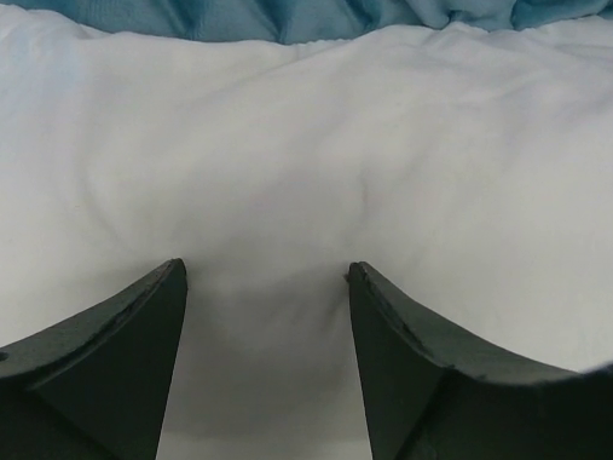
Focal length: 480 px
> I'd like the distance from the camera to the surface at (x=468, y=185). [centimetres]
15.8cm or so.
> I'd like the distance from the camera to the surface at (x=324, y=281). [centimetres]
15.5cm or so.
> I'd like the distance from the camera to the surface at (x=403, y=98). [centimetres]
16.6cm or so.
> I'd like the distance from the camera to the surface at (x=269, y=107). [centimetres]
16.1cm or so.
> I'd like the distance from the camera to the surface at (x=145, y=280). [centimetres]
12.2cm or so.
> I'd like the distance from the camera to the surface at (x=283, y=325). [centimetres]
15.3cm or so.
